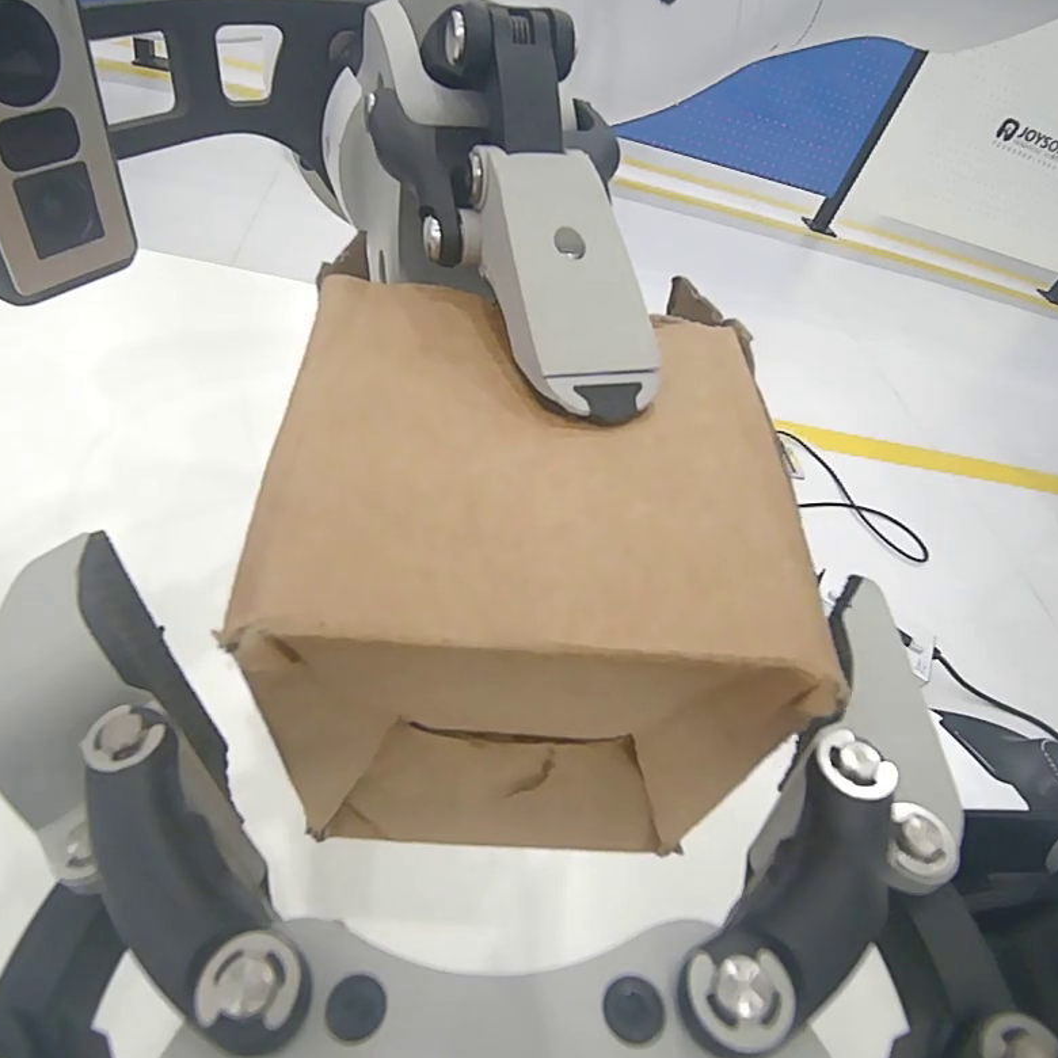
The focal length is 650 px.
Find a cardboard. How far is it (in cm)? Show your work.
Position in the image: (497, 621)
Opposite edges: (249, 532), (822, 619)
Size in pixels = √((822 − 249)² + (619 − 532)²) = 580 px
Real size ≈ 7.6 cm
Distance = focal length × real size ÷ size in pixels = 650 × 7.6 ÷ 580 = 8.5 cm
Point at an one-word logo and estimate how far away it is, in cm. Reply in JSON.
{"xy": [1015, 139], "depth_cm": 272.4}
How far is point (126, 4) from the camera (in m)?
0.138
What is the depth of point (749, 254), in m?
2.602
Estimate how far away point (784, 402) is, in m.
1.890
